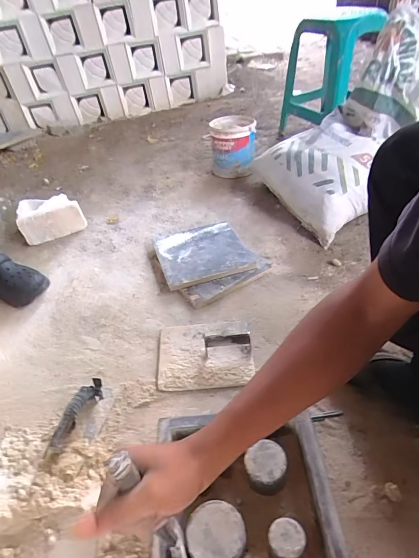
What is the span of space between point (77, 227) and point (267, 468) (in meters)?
0.964

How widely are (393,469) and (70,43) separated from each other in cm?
202.4

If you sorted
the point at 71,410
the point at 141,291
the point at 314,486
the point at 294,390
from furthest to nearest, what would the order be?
the point at 141,291 → the point at 71,410 → the point at 314,486 → the point at 294,390

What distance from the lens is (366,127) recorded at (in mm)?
1053

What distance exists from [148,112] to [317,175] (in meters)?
1.511

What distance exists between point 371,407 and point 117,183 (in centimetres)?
122.8

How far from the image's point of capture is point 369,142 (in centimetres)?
102.4

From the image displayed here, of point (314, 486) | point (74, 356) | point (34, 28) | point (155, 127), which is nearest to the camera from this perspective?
point (314, 486)

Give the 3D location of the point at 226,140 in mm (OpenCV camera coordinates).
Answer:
(66, -529, 1328)

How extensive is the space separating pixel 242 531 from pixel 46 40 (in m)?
2.001

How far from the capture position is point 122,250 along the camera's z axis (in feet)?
3.553

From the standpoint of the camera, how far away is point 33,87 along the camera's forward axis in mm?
1781

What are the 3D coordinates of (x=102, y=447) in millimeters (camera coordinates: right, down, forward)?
(-198, 312, 643)

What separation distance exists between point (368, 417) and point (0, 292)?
0.884 meters

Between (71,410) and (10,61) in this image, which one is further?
(10,61)

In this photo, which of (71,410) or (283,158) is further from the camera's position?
(283,158)

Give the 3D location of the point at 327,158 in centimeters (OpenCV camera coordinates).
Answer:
(34.6, -35.4, 102.1)

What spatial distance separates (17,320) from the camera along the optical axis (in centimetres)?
87.5

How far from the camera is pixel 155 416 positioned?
0.692 meters

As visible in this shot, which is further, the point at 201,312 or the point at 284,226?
the point at 284,226

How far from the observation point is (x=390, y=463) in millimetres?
581

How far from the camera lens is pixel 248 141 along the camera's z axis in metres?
1.330

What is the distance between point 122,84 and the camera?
1977 mm
